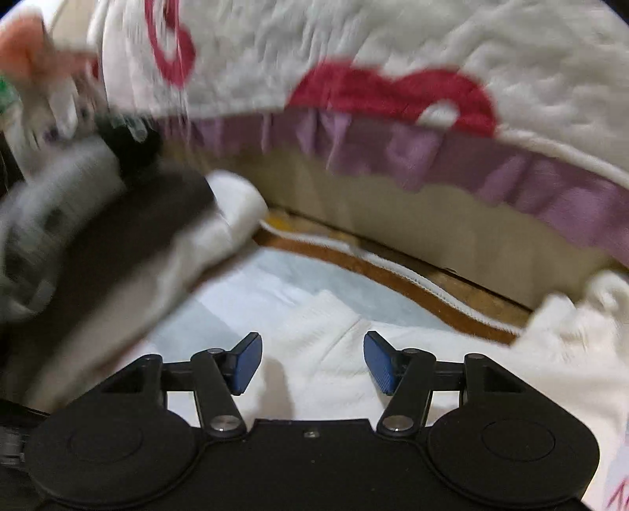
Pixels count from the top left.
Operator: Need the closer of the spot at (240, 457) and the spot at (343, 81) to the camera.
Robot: It looks like the spot at (240, 457) is nearer.
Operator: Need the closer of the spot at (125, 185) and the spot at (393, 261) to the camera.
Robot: It looks like the spot at (125, 185) is nearer.
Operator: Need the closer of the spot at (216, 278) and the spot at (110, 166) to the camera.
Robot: It looks like the spot at (110, 166) is nearer.
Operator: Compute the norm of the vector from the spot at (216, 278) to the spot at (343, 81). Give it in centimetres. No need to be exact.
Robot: 24 centimeters
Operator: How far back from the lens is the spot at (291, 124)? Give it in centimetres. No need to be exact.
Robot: Maybe 29 centimeters.
